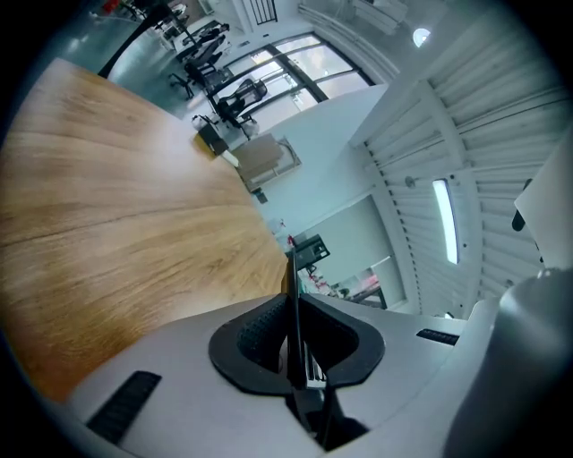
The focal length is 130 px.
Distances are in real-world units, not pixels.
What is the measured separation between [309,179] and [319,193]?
0.363 metres

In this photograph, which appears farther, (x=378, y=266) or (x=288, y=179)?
(x=378, y=266)

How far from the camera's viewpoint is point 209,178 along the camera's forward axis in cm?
48.9

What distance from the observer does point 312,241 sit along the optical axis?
2437mm

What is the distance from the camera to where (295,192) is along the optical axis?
2.770 metres

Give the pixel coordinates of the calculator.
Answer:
(295,309)

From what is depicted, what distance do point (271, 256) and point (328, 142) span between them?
2846 mm

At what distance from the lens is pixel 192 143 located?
46.1 centimetres

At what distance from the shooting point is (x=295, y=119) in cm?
248.8

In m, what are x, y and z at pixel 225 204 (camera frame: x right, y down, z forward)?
(-0.263, -0.096, 0.514)

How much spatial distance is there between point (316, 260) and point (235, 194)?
2.132 metres

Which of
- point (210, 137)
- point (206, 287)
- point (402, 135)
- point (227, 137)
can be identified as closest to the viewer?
point (206, 287)

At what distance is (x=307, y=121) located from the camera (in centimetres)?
248.1

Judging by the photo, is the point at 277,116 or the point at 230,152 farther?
the point at 277,116

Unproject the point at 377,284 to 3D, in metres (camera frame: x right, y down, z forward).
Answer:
(2.412, 1.578, 3.235)

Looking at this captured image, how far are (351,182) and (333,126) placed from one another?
4.293ft

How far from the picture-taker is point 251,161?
243.2 centimetres

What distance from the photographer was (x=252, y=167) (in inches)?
95.92
